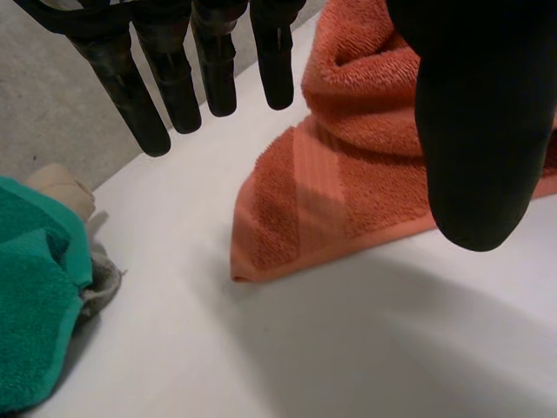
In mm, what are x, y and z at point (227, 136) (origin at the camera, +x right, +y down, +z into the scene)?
(-65, -95, 428)

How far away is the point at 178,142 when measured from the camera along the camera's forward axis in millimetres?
545

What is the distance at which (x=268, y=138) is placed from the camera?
0.35 meters

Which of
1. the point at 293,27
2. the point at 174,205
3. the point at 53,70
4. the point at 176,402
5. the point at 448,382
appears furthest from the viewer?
the point at 293,27

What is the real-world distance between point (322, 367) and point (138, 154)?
0.61m

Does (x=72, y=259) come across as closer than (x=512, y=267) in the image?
No

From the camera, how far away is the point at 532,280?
0.414 feet

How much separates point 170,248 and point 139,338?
0.279 feet

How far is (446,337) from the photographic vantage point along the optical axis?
125 mm

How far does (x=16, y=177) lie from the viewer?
1.830 ft

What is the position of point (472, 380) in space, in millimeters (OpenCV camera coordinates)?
(63, 55, 111)

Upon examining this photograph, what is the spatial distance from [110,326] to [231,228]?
0.11m

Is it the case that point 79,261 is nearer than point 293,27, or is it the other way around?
point 79,261

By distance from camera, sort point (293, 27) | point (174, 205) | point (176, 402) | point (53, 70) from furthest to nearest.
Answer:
point (293, 27), point (53, 70), point (174, 205), point (176, 402)

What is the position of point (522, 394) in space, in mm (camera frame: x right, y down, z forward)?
(74, 56, 103)

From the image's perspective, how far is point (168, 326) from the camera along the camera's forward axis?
0.20 metres

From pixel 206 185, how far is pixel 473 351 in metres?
0.28

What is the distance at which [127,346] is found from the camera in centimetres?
21.1

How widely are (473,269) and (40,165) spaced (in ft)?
2.15

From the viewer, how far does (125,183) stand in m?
0.53

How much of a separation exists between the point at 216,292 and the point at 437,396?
0.13m

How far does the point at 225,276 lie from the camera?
8.43 inches

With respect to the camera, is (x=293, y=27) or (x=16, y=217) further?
(x=293, y=27)
